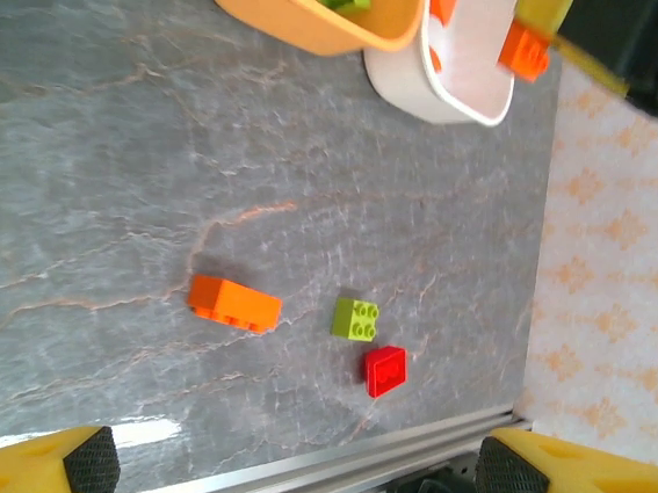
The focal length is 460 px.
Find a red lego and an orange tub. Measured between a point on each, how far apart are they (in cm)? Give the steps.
Red lego: pixel (385, 368), depth ≈ 39.7 cm
Orange tub: pixel (303, 23), depth ≈ 26.8 cm
Offset in the image plane ≈ 24.0 cm
Depth offset = 39.7 - 26.8 = 12.9 cm
Straight-line distance = sqrt(offset in the image plane^2 + depth offset^2) = sqrt(24.0^2 + 12.9^2) = 27.2 cm
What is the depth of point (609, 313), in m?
0.669
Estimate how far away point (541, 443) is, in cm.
8.1
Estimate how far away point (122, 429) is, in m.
0.257
